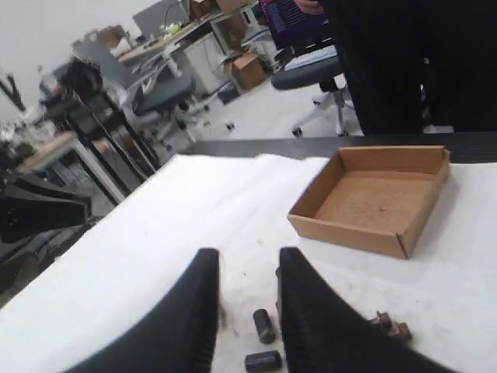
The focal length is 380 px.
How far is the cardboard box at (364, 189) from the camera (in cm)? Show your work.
Physical size ~ 16.0 cm
Opposite edges: (315, 179), (433, 205)
Apparent size = sqrt((433 - 315)**2 + (205 - 179)**2) = 121 px
Depth = focal length * physical size / apparent size = 380 * 16.0 / 121 = 50.2 cm
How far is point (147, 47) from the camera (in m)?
3.50
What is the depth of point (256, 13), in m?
3.32
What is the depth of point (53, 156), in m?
1.72
